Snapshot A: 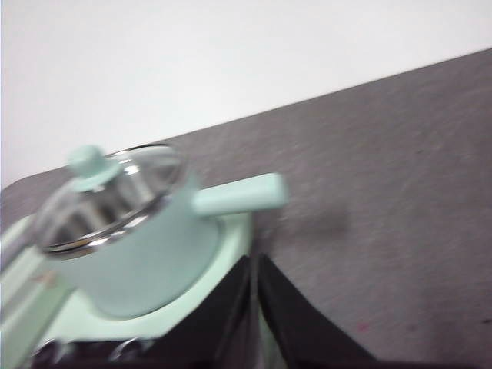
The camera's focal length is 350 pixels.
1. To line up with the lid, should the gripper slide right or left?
Left.
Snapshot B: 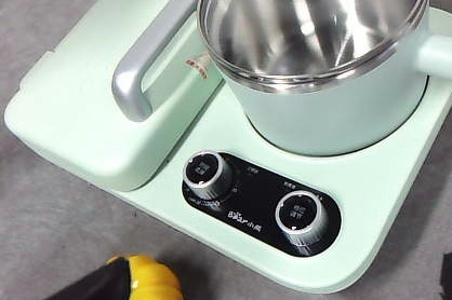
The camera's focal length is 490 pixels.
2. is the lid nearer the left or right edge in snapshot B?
Right.
